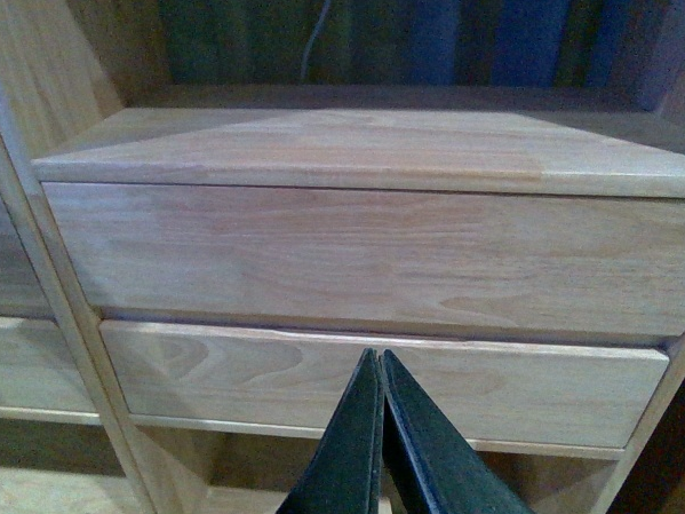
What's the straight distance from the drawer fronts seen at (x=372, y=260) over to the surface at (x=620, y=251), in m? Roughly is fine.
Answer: Roughly 0.20 metres
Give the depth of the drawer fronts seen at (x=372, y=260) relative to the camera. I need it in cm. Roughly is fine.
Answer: Roughly 40 centimetres
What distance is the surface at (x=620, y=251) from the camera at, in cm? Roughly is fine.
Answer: Roughly 37 centimetres
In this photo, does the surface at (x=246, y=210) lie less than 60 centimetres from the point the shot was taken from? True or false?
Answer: True
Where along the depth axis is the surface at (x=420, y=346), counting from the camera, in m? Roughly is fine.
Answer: Roughly 0.45 metres
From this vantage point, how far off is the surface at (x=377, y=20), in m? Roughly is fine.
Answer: Roughly 0.67 metres
